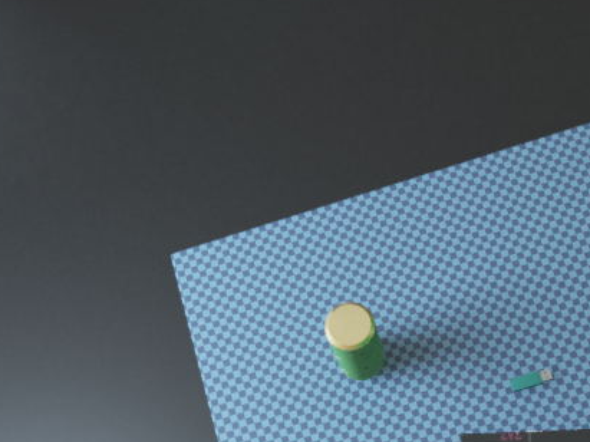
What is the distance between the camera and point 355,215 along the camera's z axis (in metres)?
1.395

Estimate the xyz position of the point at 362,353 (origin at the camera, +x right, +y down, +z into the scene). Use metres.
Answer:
(0.071, 0.141, 1.216)

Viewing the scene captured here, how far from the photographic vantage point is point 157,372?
6.840 ft

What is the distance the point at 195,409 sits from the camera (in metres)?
2.047

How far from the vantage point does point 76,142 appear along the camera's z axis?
7.514 feet

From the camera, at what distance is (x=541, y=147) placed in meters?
1.392

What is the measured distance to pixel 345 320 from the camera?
3.954 ft

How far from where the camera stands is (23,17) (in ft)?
7.943

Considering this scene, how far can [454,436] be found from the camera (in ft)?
4.181

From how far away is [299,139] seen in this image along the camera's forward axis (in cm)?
222.1
